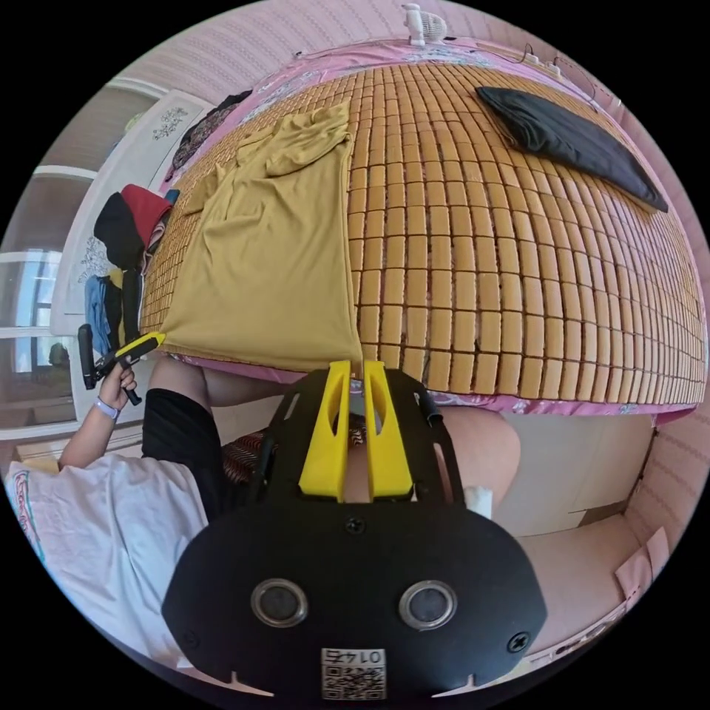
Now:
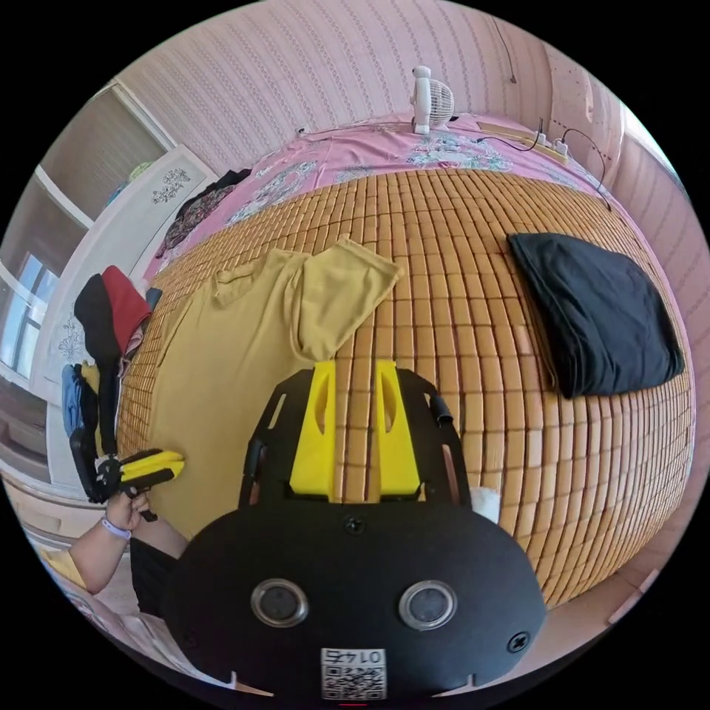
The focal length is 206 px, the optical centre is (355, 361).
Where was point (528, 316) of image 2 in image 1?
[490, 120]
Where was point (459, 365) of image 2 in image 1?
[434, 135]
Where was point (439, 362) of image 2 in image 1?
[419, 134]
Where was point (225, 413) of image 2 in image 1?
[248, 211]
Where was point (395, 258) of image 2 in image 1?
[386, 101]
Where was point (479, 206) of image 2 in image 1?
[457, 78]
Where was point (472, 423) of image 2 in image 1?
[448, 158]
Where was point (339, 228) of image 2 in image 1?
[343, 96]
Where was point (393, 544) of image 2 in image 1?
on the gripper
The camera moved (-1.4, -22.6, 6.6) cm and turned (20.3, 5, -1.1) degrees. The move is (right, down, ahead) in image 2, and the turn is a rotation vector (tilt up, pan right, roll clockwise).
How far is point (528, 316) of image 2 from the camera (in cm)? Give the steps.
Match in image 1: (490, 120)
Lens distortion: too large to triangulate
Estimated depth ≈ 18.7 cm
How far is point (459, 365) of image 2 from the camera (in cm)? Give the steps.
Match in image 1: (434, 135)
Lens distortion: too large to triangulate
Estimated depth ≈ 19.5 cm
